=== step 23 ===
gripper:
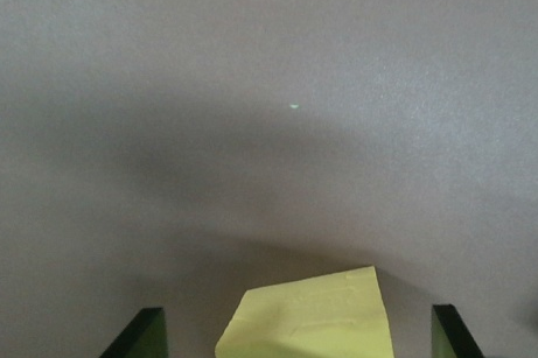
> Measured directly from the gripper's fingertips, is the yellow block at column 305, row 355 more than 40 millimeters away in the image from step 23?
no
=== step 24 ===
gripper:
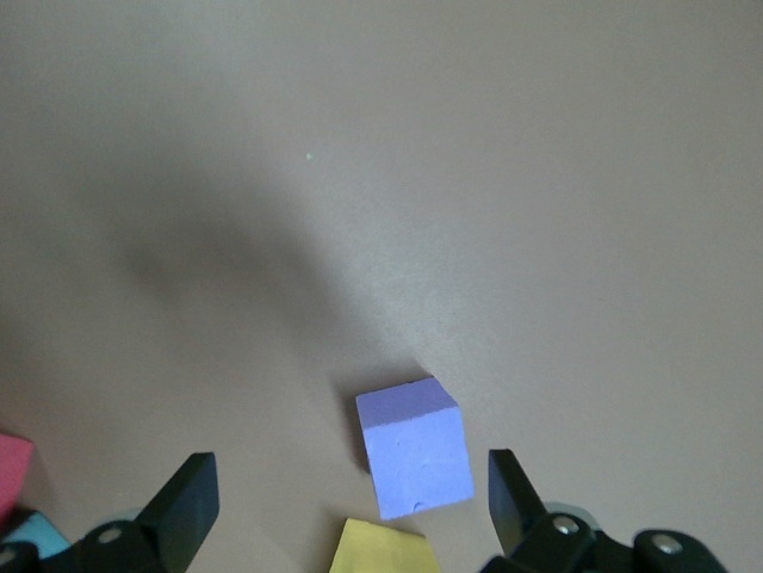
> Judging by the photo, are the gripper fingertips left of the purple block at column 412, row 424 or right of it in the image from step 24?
left
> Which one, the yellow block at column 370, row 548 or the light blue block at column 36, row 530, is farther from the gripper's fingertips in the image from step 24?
the light blue block
